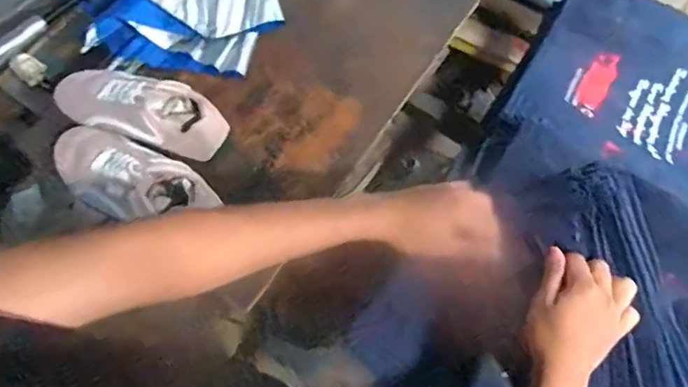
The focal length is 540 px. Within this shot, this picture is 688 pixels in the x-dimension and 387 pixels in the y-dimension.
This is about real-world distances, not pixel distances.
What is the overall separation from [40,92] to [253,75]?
0.330 m

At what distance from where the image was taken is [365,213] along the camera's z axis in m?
0.521

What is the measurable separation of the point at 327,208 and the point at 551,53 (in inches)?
16.75

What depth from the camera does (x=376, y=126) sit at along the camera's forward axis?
768 millimetres

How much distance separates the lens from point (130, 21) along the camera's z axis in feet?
2.507

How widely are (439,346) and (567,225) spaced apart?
0.204 meters

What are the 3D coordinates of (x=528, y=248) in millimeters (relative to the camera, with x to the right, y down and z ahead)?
(210, 63, 615)

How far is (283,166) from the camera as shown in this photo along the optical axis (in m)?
0.738

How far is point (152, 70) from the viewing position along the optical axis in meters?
0.783

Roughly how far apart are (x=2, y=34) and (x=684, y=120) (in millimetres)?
958

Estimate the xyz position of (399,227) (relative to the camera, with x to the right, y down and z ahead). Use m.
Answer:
(0.054, 0.033, 0.527)

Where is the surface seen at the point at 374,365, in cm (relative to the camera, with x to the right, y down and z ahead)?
(3.6, 20.8, 65.8)

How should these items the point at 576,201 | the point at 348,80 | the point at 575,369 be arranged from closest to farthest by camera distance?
the point at 575,369
the point at 576,201
the point at 348,80

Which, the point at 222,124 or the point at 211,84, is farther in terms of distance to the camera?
the point at 211,84

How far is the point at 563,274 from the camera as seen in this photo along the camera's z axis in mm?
517

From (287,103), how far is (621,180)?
1.477 ft

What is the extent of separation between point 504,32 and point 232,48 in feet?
3.973

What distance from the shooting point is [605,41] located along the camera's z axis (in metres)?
0.748

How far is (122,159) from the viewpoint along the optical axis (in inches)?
25.60

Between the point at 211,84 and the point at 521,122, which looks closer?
the point at 521,122

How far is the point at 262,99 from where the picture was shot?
30.74 inches

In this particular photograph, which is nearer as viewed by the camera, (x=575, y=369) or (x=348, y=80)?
(x=575, y=369)

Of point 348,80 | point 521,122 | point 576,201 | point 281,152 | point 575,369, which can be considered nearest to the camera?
point 575,369
